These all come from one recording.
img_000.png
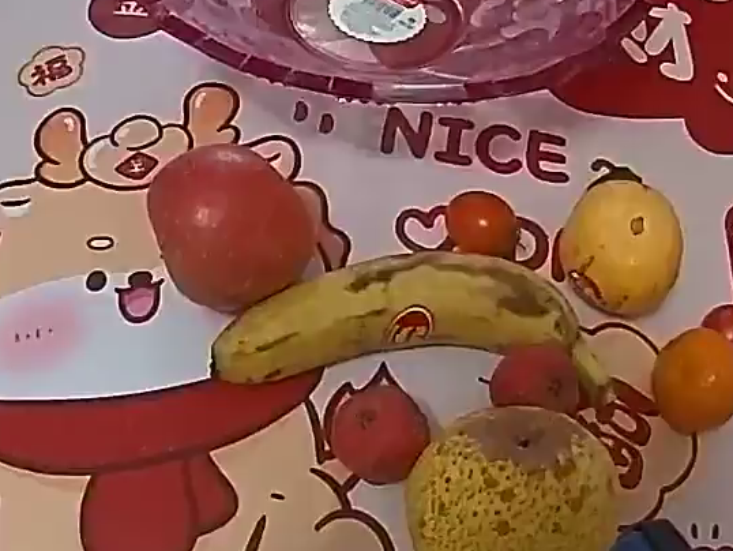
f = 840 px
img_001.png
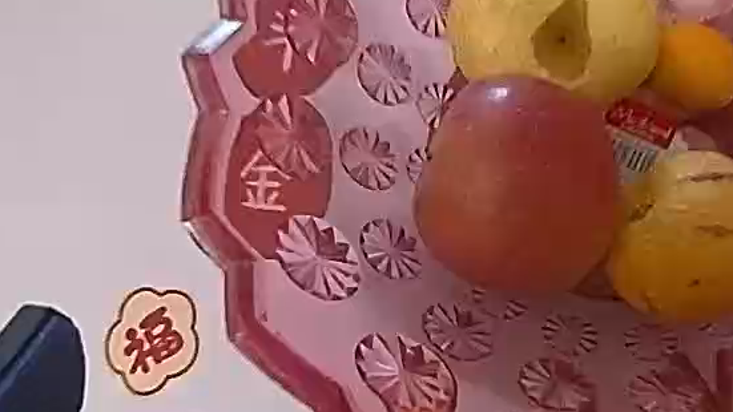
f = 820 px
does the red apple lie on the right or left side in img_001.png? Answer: Right
